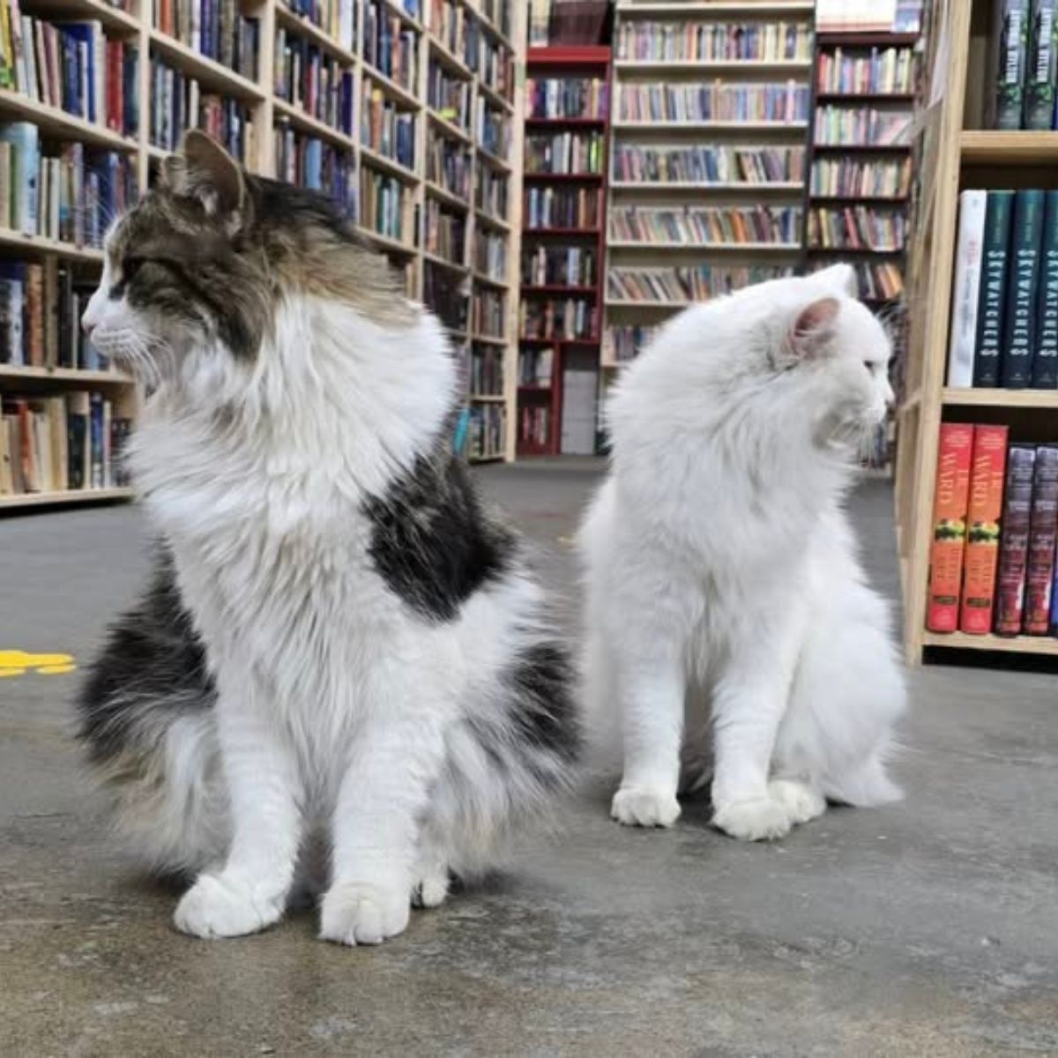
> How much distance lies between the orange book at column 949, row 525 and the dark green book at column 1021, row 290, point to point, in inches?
About 10.4 inches.
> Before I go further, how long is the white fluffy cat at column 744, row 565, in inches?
About 17.4 inches.
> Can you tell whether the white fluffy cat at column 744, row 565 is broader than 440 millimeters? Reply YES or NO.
NO.
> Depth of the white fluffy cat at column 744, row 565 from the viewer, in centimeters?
About 141.8 centimeters.
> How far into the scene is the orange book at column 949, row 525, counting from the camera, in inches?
About 77.4 inches.
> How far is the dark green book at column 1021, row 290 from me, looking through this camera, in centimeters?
About 190.4 centimeters.
